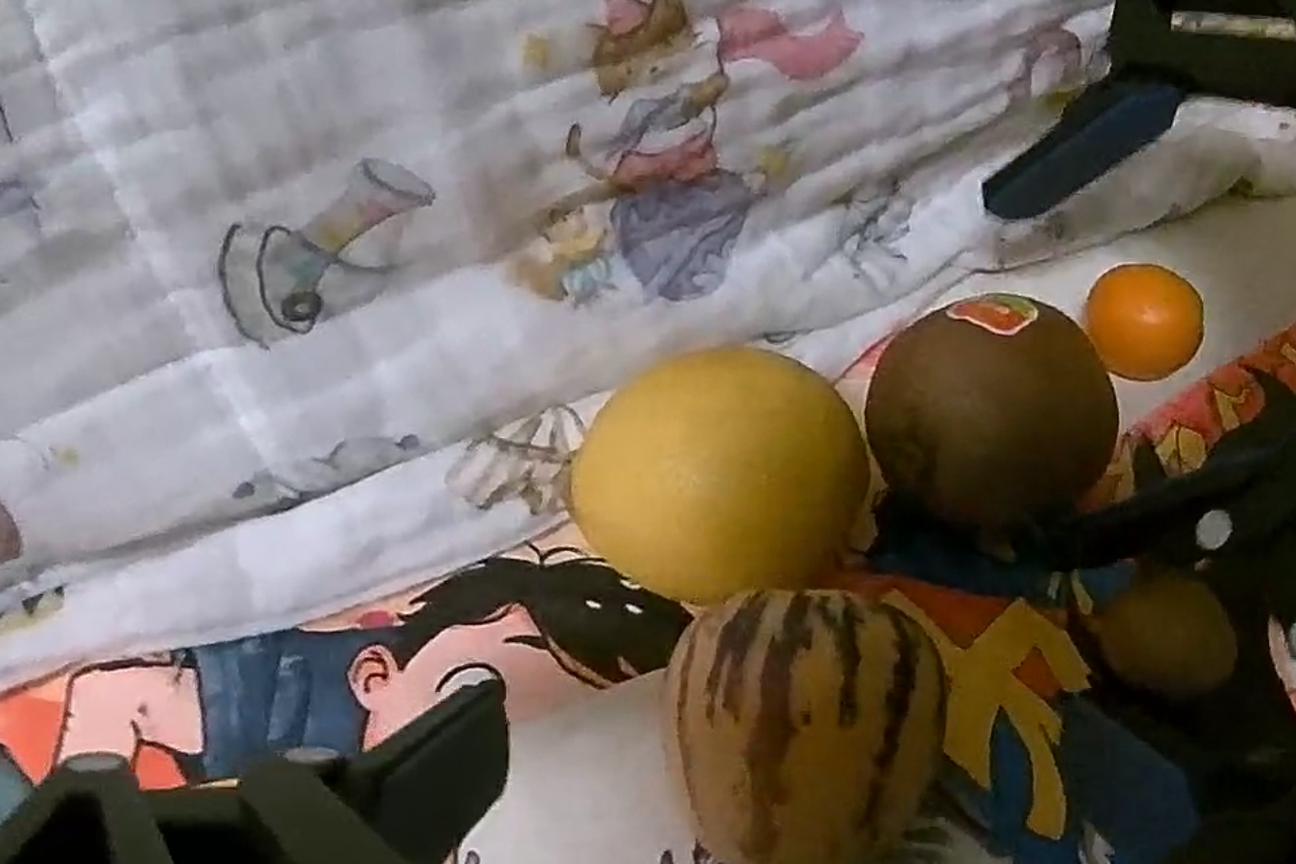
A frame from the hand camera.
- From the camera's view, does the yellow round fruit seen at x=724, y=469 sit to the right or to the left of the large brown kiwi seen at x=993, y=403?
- left
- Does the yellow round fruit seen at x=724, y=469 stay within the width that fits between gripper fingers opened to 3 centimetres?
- nope
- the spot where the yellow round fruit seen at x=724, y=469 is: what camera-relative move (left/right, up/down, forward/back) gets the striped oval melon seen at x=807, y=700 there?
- left: 1.5 centimetres; up: 3.4 centimetres; forward: 5.0 centimetres
